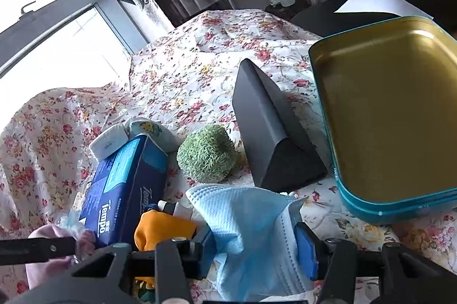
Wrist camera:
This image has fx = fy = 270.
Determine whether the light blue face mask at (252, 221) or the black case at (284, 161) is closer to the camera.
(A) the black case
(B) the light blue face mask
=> B
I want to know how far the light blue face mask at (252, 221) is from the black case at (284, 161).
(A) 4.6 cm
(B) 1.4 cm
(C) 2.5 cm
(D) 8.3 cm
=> D
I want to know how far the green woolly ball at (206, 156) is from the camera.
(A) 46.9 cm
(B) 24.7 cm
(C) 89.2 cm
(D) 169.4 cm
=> B
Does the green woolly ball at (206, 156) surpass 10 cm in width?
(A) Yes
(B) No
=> B
